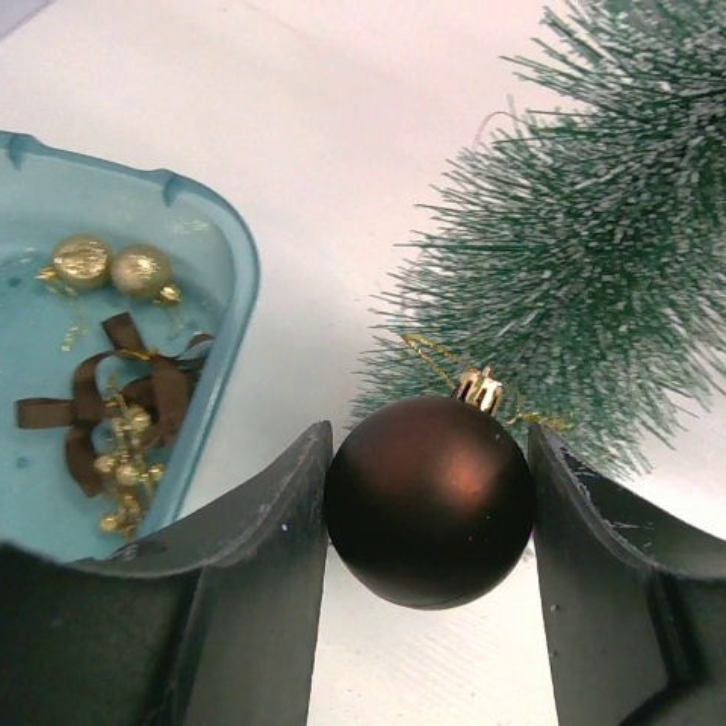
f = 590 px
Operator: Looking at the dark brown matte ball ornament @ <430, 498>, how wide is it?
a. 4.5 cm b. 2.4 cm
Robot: a
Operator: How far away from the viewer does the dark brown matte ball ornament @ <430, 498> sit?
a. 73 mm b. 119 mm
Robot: b
